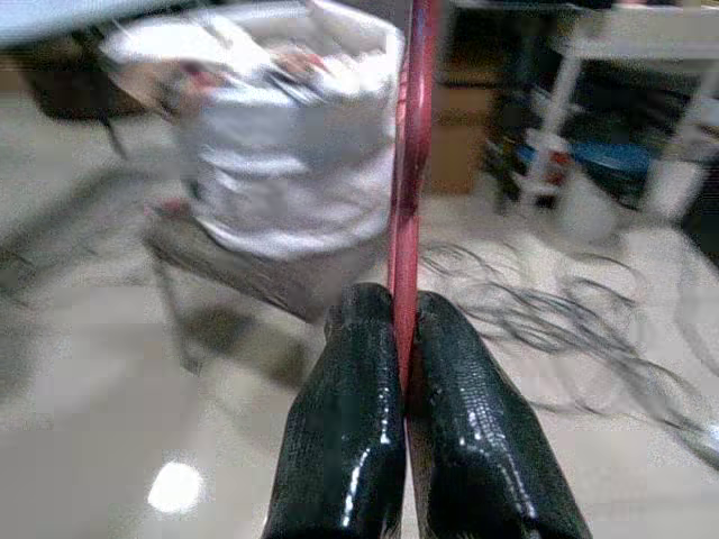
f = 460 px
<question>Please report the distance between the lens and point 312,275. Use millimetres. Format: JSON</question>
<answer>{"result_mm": 699}</answer>
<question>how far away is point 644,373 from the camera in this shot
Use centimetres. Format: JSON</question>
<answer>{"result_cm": 104.0}</answer>
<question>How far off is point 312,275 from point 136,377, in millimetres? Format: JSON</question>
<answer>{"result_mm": 568}</answer>
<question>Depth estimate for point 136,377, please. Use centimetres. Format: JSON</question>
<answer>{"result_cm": 100.5}</answer>
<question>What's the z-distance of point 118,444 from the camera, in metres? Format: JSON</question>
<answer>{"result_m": 0.888}</answer>
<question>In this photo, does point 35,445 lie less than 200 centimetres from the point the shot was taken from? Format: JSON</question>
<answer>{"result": true}</answer>
